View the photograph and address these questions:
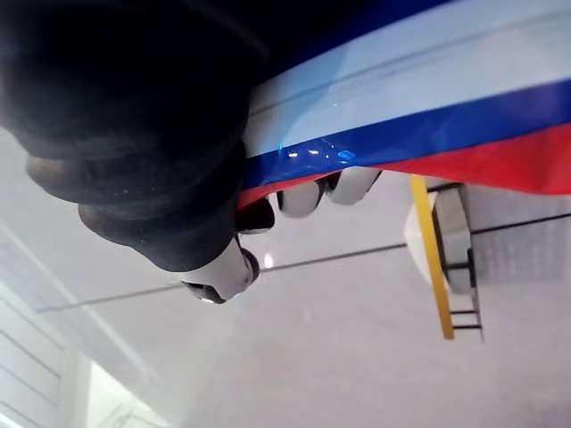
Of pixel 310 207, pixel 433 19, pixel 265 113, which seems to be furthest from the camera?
pixel 310 207

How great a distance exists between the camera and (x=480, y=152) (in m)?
0.067

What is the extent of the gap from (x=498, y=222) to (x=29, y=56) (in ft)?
1.666

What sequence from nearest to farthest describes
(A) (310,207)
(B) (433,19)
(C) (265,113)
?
(B) (433,19)
(C) (265,113)
(A) (310,207)

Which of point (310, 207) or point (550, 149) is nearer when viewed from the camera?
point (550, 149)

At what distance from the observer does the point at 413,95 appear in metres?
0.054

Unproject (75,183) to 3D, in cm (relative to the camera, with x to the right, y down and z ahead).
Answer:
(-4.4, -0.8, 5.8)

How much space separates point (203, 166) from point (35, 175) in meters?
0.039

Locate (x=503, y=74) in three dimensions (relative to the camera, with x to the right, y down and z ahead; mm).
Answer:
(40, -26, 48)

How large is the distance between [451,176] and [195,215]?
2.83 inches

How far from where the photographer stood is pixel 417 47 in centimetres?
5.0

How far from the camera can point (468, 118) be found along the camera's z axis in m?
0.053

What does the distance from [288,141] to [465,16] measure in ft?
0.130

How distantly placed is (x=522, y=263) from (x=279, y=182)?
517mm

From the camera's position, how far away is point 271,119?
0.220 feet

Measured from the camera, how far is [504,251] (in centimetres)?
41.8

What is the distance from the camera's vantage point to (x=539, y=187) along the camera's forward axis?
0.068 meters

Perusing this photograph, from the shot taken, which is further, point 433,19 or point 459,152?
point 459,152

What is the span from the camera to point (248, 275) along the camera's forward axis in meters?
0.115

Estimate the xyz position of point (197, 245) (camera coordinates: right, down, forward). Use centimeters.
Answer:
(-2.4, 0.7, 8.0)

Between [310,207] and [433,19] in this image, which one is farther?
[310,207]

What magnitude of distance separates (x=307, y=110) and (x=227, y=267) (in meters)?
0.063

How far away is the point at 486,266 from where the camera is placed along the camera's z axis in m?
0.440
